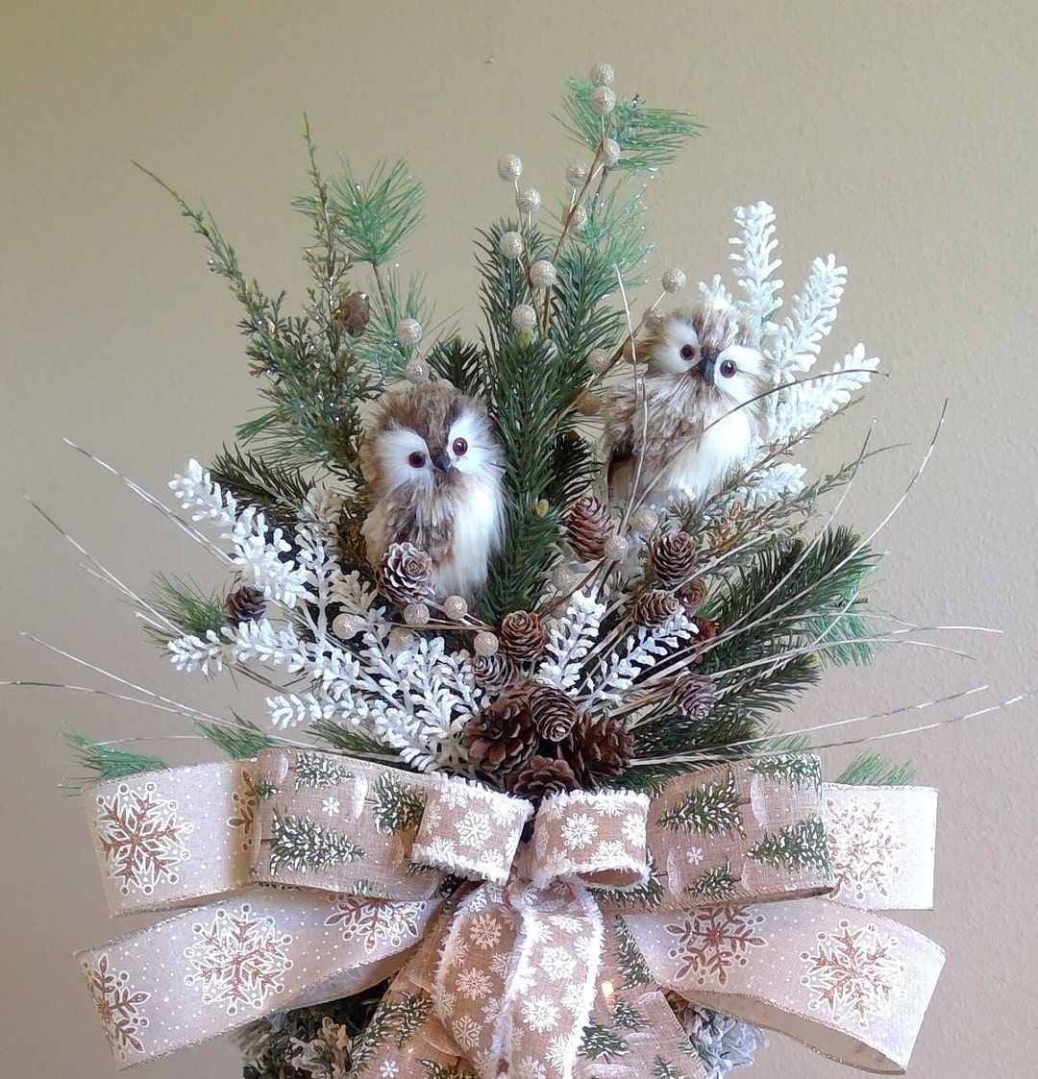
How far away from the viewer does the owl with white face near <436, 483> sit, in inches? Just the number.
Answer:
31.3
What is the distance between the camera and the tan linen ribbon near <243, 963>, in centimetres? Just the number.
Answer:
77.9
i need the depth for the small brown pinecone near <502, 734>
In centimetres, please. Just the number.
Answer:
80.2
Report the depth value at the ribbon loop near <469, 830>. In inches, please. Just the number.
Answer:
30.1
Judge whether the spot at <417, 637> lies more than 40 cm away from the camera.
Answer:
Yes.
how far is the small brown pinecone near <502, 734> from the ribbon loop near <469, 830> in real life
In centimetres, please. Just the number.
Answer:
5.9
